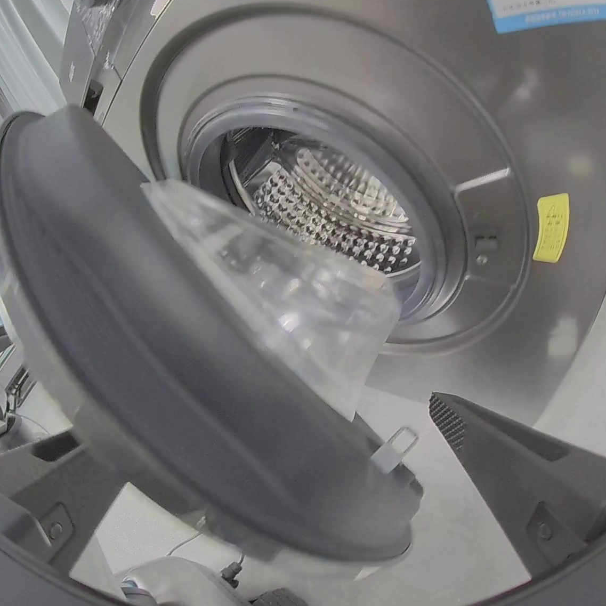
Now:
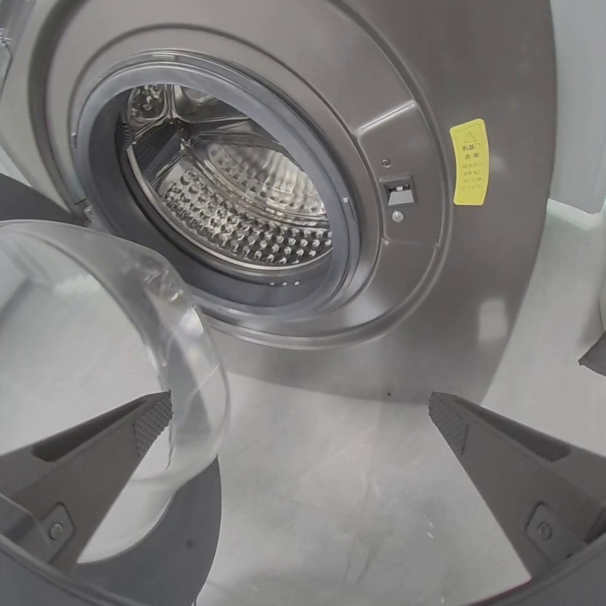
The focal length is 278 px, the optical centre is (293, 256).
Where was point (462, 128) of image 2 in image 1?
[548, 200]
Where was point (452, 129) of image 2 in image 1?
[540, 200]
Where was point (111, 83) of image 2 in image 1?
[225, 119]
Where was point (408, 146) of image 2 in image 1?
[498, 205]
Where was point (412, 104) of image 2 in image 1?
[507, 172]
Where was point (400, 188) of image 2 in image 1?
[486, 237]
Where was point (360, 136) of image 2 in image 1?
[456, 192]
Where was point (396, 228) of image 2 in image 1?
[479, 268]
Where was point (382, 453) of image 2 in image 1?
[434, 457]
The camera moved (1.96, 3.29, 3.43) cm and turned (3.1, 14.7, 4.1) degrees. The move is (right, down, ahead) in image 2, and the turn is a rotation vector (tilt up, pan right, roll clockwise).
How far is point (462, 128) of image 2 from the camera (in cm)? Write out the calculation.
In image 1: (548, 200)
Lens distortion: too large to triangulate
Estimated depth ≈ 12.6 cm
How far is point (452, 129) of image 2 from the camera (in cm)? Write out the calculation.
In image 1: (540, 200)
Lens distortion: too large to triangulate
Estimated depth ≈ 12.9 cm
